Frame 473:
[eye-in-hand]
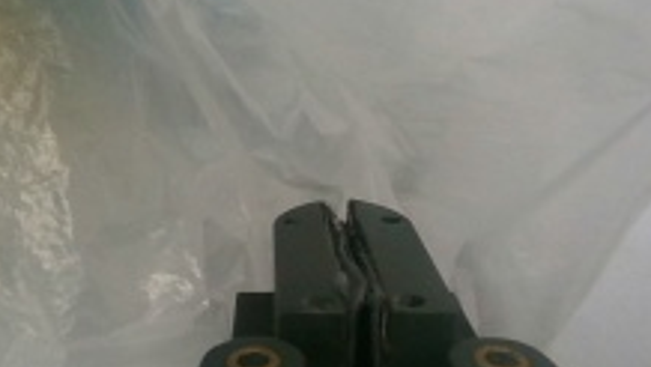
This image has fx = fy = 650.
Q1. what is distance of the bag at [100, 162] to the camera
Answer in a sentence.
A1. From the look of it, the bag at [100, 162] is 13.9 centimetres from the camera.

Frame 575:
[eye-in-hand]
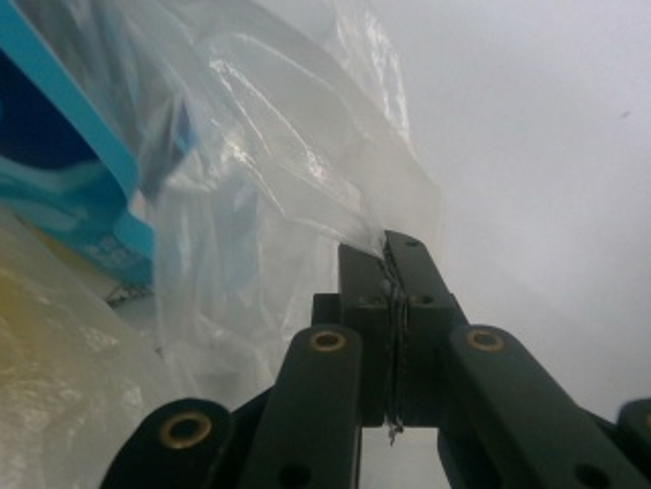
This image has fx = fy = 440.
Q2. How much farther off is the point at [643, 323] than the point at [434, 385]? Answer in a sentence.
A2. Compared with the point at [434, 385], the point at [643, 323] is farther from the lens by 7.8 centimetres.

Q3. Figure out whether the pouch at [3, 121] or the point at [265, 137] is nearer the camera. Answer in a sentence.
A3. Of the point at [265, 137] and the pouch at [3, 121], the shallower in depth is the pouch at [3, 121].

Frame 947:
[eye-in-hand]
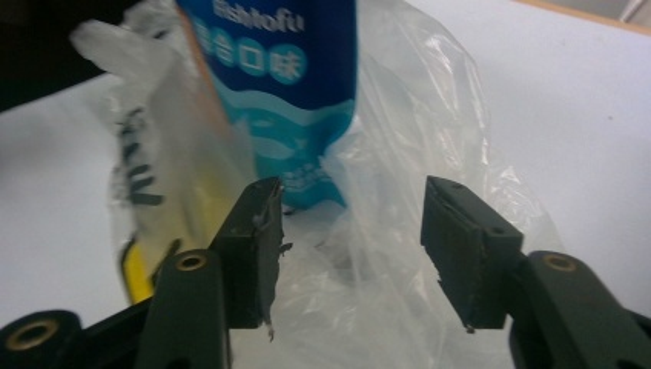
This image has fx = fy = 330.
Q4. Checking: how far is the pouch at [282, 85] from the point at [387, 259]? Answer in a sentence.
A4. Measured in 3D, the distance from the pouch at [282, 85] to the point at [387, 259] is 10.4 centimetres.

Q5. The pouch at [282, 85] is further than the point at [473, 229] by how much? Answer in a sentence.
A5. The additional distance from the camera to the pouch at [282, 85], beyond the point at [473, 229], is 5.9 centimetres.

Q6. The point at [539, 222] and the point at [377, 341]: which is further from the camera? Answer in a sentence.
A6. Looking at the point at [539, 222] and the point at [377, 341], the one further back is the point at [539, 222].

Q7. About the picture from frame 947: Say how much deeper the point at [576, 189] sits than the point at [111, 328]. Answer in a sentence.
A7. Relative to the camera, the point at [576, 189] is deeper than the point at [111, 328] by 13.6 centimetres.

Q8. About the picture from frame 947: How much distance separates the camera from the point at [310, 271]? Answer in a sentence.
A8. The point at [310, 271] is at a depth of 17.8 centimetres.

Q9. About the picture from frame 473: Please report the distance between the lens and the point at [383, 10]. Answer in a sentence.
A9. The point at [383, 10] sits 16.3 centimetres from the camera.

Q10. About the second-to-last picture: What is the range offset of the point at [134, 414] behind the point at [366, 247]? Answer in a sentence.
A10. The front-to-back separation from the point at [366, 247] back to the point at [134, 414] is 2.7 centimetres.

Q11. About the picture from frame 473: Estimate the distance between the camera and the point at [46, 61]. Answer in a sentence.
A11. The camera sees the point at [46, 61] at a depth of 15.3 centimetres.

